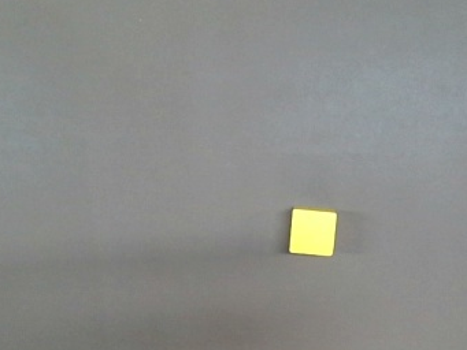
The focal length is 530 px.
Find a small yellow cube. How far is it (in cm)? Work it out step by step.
Location: (314, 226)
Endpoints: (311, 255), (315, 210)
Apparent size = √((315 - 311)² + (255 - 210)²) = 45 px
Physical size ≈ 5.0 cm
Distance = focal length · physical size / apparent size = 530 · 5.0 / 45 = 58.9 cm
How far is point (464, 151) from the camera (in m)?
0.62
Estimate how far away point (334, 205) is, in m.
0.63
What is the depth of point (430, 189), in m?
0.63
